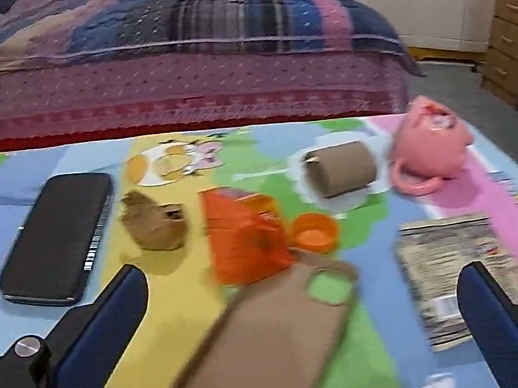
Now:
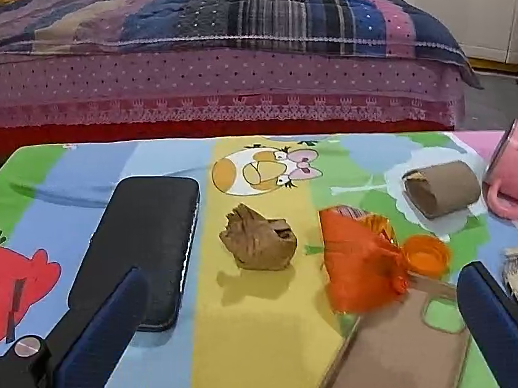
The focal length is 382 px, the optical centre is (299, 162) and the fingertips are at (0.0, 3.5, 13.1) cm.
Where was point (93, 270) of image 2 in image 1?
[19, 259]
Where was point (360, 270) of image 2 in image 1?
[238, 245]
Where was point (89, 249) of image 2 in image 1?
[17, 240]
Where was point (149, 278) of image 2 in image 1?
[62, 261]
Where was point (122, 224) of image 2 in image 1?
[46, 217]
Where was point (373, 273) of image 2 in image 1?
[252, 248]
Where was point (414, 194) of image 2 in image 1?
[312, 175]
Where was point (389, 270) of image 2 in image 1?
[268, 245]
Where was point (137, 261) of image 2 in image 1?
[54, 247]
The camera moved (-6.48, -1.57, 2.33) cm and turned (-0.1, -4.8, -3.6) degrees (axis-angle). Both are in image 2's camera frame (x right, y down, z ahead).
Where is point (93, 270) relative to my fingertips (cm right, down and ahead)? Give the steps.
Same point in image 1: (19, 259)
Lens distortion: too large to triangulate
Estimated depth ≈ 23.9 cm
Right of the camera ≈ -14.9 cm
Down from the camera ≈ 7.8 cm
Offset = (right, down, depth) - fingertips = (-14.9, 7.8, 23.9) - (0.0, 3.5, 13.1) = (-14.9, 4.3, 10.8) cm
Would the fingertips close on that exact spot? no
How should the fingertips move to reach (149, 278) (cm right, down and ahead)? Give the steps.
Same point in image 1: (62, 261)
Lens distortion: too large to triangulate
Estimated depth ≈ 24.1 cm
Right of the camera ≈ -10.4 cm
Down from the camera ≈ 8.1 cm
Offset = (right, down, depth) - fingertips = (-10.4, 8.1, 24.1) - (0.0, 3.5, 13.1) = (-10.4, 4.6, 11.0) cm
Would the fingertips close on that exact spot? no
